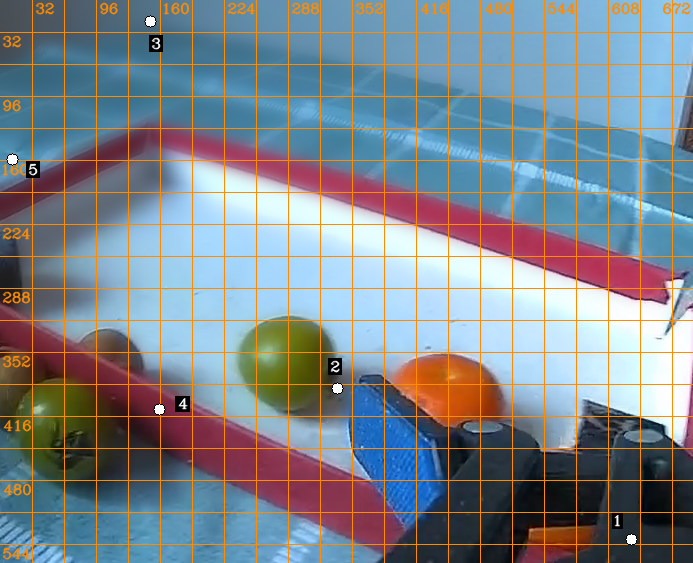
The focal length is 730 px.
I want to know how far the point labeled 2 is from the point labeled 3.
77.8 cm.
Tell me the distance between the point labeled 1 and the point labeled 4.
18.7 cm.
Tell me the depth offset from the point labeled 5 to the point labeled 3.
48.5 cm.
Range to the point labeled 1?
7.0 cm.
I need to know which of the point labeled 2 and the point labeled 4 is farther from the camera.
The point labeled 2.
